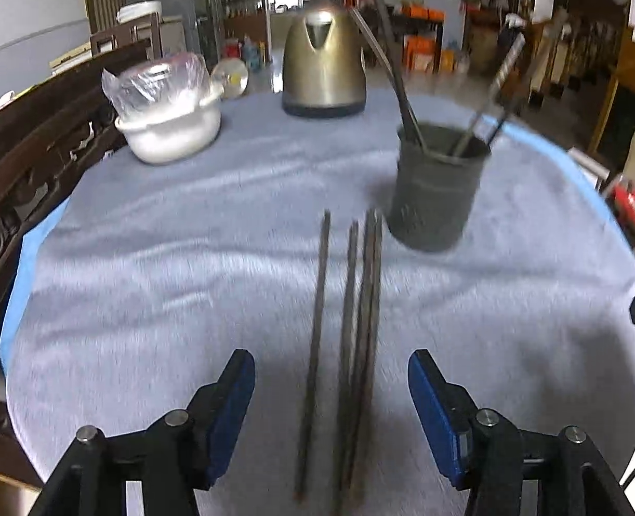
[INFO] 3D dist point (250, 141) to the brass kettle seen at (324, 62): 17.8 centimetres
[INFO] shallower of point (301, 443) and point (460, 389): point (460, 389)
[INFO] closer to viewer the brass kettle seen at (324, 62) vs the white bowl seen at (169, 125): the white bowl
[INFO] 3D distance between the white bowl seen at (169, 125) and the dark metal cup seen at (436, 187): 35.5 centimetres
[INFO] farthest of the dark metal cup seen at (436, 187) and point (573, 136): point (573, 136)
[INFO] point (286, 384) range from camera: 20.1 centimetres
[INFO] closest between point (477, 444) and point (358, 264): point (477, 444)
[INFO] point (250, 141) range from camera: 46.3 centimetres
